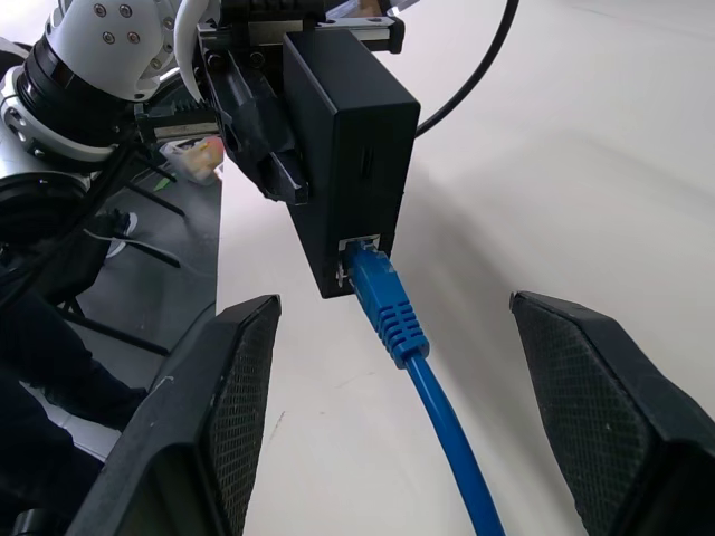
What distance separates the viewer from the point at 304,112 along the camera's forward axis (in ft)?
0.393

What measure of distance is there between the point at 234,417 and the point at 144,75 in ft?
0.701

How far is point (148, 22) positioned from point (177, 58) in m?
0.064

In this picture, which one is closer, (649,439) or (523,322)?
(649,439)

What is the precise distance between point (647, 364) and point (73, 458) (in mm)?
1060

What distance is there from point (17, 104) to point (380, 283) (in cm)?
21.5

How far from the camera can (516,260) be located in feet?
0.838

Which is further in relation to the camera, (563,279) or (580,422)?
(563,279)

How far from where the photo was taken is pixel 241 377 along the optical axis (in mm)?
71

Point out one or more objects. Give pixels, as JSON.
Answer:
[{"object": "blue Ethernet cable", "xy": [384, 307]}]

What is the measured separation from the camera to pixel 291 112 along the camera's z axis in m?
0.131

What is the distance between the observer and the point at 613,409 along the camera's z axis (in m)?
0.063

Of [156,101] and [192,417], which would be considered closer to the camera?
[192,417]

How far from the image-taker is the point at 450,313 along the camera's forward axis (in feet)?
0.816

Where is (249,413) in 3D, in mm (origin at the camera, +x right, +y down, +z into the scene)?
(-17, 25, 74)

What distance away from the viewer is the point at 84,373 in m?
0.934

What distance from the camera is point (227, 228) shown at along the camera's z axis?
0.410 metres

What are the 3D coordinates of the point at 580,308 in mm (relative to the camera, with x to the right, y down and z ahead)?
(43, 8, 82)
